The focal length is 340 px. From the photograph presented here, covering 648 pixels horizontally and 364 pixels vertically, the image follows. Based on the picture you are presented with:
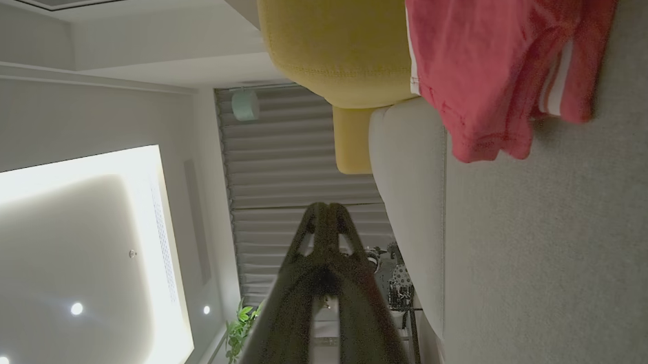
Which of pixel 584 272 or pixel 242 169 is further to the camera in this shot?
pixel 242 169

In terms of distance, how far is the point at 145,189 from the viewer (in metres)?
3.021

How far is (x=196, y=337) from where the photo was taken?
3.740 meters

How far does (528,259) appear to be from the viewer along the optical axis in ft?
0.811

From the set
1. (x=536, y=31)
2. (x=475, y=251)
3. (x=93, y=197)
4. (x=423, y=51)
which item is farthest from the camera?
(x=93, y=197)

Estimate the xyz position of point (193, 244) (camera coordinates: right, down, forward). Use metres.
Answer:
(-1.484, 0.713, 3.852)

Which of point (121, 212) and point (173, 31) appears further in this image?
point (121, 212)

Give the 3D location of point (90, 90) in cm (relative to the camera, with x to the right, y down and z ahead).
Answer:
(-184.8, -72.6, 266.7)

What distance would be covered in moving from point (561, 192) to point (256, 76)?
2.995 m

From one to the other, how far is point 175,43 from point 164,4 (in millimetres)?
199

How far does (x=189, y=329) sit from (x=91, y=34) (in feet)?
9.057

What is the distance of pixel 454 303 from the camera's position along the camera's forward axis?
1.509 feet

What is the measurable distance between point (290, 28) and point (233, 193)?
3666mm

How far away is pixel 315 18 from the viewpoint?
563 millimetres

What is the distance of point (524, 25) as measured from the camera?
157 millimetres

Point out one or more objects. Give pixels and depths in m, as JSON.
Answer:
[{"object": "red garment", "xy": [503, 13], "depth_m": 0.173}]

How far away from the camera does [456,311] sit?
44.5cm

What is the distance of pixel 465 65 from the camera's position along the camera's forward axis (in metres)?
0.205
